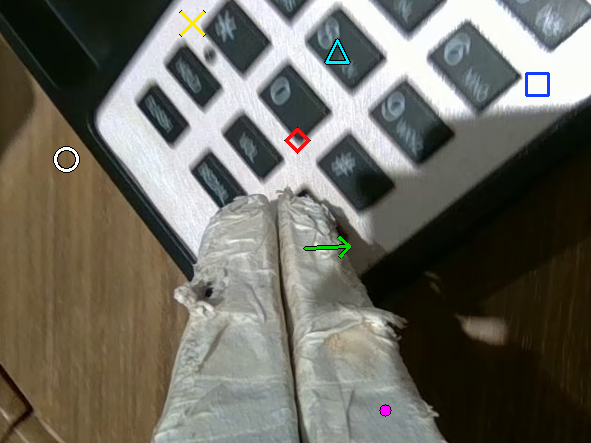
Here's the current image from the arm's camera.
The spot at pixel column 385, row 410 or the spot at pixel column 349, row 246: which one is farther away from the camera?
The spot at pixel column 349, row 246
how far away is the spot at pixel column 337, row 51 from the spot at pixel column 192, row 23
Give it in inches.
Approx. 1.4 inches
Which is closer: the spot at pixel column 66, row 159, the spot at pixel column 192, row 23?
The spot at pixel column 192, row 23
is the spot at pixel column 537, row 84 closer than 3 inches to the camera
No
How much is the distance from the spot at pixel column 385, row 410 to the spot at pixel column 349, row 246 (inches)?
Approx. 2.3 inches
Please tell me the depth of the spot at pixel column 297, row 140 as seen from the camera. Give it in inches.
Approx. 5.3 inches
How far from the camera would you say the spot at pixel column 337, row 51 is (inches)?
Approx. 5.0 inches
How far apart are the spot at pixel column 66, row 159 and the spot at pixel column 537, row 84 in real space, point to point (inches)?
Approx. 5.7 inches
